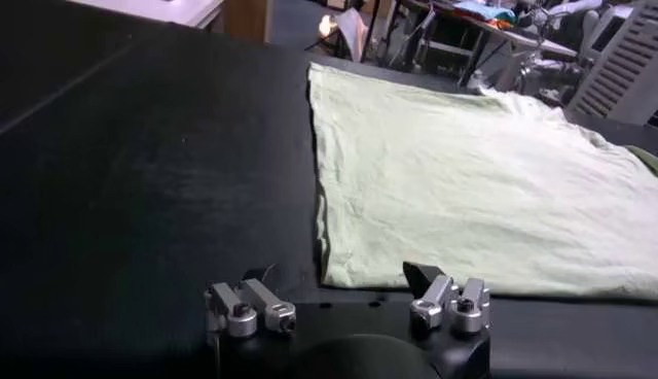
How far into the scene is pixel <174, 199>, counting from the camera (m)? 0.255 m
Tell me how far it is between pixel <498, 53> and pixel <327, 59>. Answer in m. 3.351 m
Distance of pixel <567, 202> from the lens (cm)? 39.2 cm
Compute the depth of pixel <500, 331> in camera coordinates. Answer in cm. 22.8 cm
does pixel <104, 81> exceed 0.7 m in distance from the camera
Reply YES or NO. NO
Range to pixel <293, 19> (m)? 4.464 m
